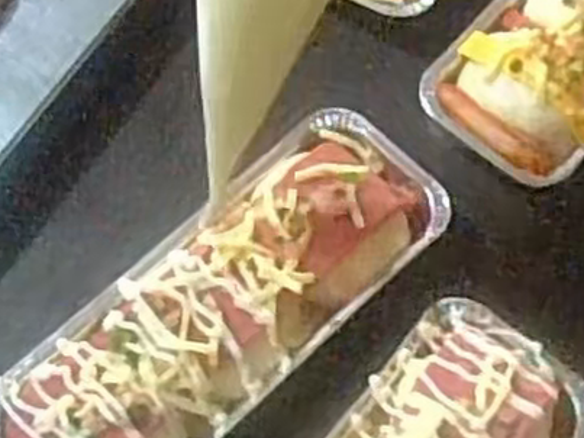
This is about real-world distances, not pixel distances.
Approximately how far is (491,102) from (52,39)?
211 mm

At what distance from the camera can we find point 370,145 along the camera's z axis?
0.454 metres

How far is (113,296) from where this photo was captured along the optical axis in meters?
0.416

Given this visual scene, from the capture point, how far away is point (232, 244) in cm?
40.5

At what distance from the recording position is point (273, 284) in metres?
0.401

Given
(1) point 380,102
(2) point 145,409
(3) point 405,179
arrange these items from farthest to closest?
1. (1) point 380,102
2. (3) point 405,179
3. (2) point 145,409

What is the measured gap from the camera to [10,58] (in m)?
0.489

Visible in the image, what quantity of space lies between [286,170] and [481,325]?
101mm

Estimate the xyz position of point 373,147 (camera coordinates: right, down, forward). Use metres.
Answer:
(0.036, -0.032, 0.454)

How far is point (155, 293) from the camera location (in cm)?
39.9

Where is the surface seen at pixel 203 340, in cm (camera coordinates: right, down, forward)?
(-3.4, 4.6, 39.3)

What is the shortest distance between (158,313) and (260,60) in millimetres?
112

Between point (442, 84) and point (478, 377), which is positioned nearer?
point (478, 377)

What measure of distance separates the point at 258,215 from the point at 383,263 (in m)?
0.055

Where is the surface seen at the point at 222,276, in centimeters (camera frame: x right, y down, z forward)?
(-2.7, 2.2, 40.1)

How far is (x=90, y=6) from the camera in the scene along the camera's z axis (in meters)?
0.501

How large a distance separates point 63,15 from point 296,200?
16.8cm

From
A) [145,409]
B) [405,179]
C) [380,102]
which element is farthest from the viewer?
[380,102]

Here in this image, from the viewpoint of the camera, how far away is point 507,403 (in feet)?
1.254

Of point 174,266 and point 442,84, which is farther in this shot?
point 442,84

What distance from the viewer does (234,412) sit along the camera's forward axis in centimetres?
40.2

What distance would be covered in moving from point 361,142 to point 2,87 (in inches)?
6.80

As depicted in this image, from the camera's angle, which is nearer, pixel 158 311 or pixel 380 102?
pixel 158 311
